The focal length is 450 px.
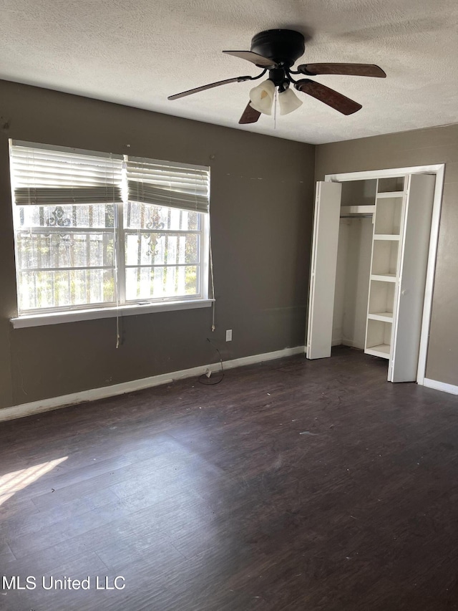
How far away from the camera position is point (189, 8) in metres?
2.03

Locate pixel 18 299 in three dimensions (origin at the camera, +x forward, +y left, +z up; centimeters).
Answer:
(345, 163, 5)

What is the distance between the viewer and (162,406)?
149 inches

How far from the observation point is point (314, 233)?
5.09 m

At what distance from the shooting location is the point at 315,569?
2.00 m

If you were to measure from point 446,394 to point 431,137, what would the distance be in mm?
2452

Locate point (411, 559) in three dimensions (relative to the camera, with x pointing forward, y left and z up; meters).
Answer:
(2.08, -0.85, -1.18)

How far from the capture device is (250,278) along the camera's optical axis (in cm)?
489

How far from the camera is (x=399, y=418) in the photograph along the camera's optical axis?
3.67m

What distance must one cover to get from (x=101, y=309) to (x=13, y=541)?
6.66ft

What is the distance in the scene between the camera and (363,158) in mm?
4852

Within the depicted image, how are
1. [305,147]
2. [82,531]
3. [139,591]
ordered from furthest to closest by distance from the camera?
[305,147] → [82,531] → [139,591]

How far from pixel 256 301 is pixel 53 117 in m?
2.68

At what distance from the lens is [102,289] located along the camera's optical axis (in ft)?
12.8

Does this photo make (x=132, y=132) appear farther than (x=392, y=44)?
Yes

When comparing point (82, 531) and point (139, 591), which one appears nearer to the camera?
point (139, 591)

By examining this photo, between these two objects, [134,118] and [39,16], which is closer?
[39,16]

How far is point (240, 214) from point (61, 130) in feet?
6.28

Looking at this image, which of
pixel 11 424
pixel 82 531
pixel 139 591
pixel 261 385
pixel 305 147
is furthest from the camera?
pixel 305 147

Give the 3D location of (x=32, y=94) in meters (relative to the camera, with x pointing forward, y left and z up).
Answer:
(3.29, 1.45, 1.56)

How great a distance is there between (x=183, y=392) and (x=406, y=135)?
3.33 metres

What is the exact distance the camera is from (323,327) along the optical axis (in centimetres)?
530

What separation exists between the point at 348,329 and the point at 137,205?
11.0ft
